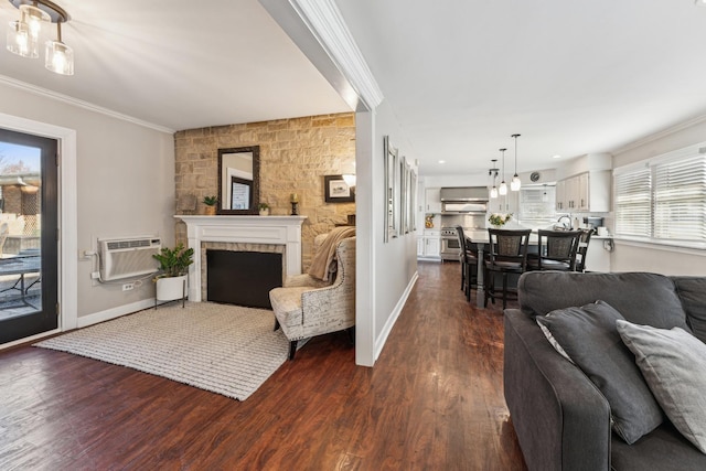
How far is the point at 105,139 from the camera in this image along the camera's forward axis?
3582 millimetres

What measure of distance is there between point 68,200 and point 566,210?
823 centimetres

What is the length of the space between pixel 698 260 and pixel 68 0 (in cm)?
625

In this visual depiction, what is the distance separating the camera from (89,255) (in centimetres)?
346

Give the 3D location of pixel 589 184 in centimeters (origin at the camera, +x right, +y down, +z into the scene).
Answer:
(431, -92, 543)

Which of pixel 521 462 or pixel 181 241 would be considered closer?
pixel 521 462

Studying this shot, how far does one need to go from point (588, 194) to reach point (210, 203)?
6416 mm

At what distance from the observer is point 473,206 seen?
8102 mm

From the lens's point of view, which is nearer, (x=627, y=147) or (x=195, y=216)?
(x=195, y=216)

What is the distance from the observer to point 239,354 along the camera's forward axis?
267 centimetres

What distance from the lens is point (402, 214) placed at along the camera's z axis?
13.2ft

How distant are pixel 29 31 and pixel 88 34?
0.37 metres

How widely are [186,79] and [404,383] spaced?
3.22 meters

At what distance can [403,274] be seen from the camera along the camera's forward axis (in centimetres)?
432

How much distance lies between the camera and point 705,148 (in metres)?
3.46

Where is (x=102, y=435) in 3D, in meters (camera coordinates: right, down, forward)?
(-1.44, 1.15, 1.71)

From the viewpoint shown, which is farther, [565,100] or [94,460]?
[565,100]

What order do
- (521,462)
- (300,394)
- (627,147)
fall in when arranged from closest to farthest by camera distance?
1. (521,462)
2. (300,394)
3. (627,147)

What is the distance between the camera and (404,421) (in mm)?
1814

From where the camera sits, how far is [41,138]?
3059mm

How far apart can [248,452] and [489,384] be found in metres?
1.69

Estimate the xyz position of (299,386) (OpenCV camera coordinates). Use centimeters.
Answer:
(-39, 111, 219)

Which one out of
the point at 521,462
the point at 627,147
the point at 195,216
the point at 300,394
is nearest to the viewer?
the point at 521,462
